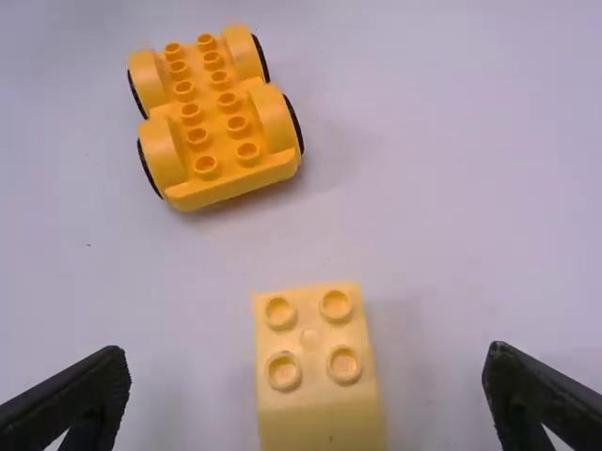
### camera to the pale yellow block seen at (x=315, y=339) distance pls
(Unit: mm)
About 98 mm.

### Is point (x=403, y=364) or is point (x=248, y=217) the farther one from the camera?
Point (x=248, y=217).

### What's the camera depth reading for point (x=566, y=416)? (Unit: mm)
About 66 mm.

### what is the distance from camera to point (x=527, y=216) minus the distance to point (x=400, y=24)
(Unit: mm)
About -73 mm.

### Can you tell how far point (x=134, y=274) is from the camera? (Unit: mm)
About 141 mm.

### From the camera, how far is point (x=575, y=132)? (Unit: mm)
About 161 mm.

